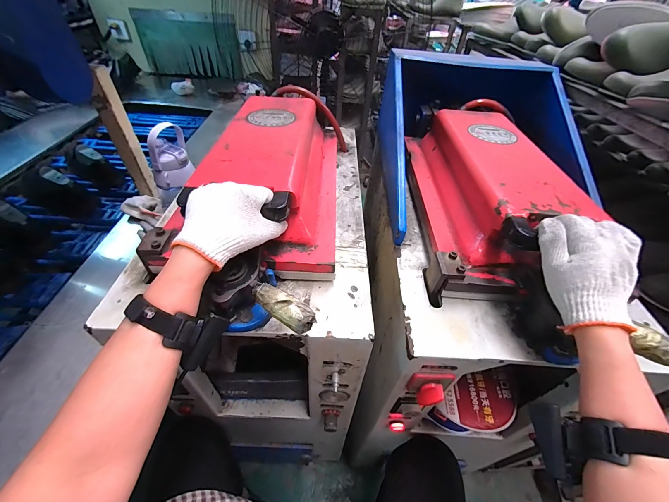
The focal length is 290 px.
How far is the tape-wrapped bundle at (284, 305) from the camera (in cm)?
35.4
